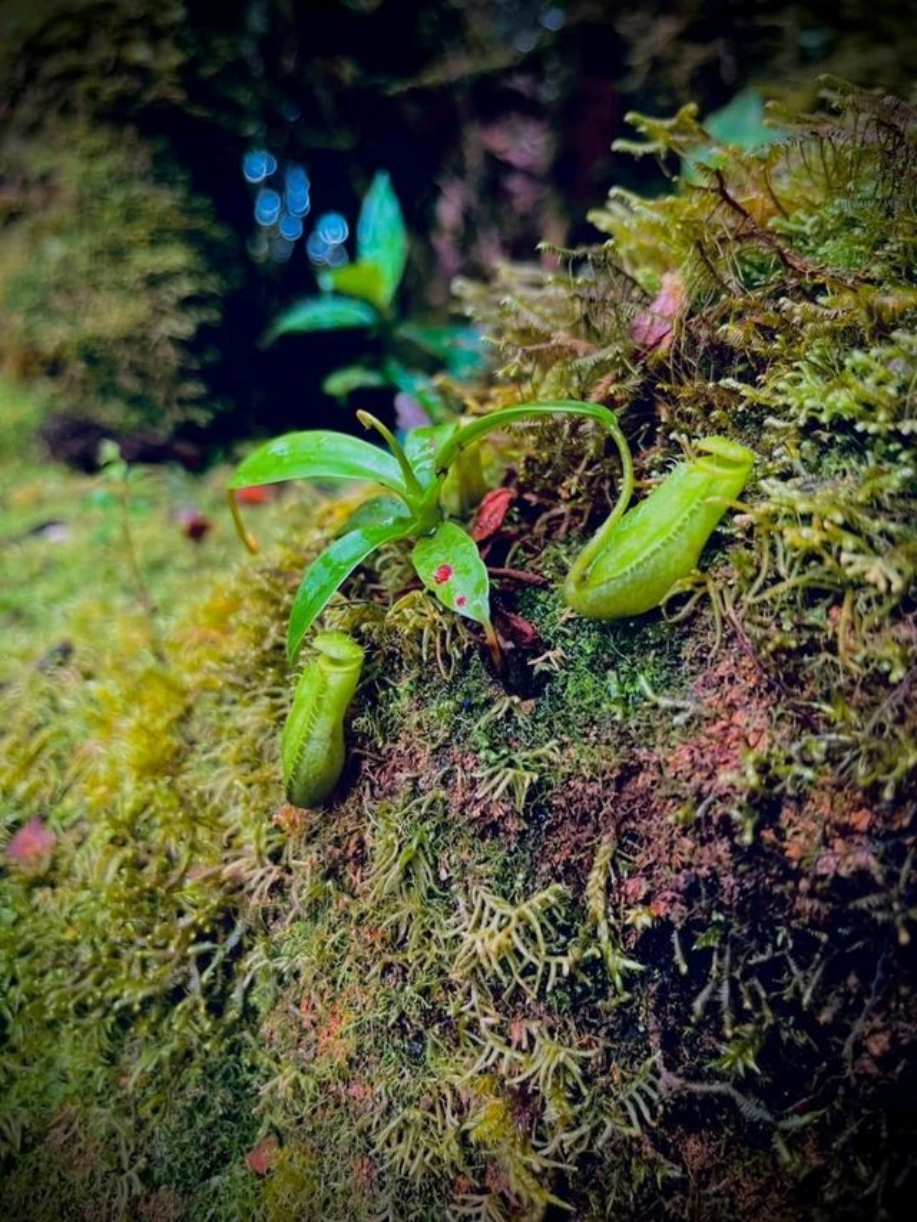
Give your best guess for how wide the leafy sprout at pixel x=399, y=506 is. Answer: 9.7 centimetres
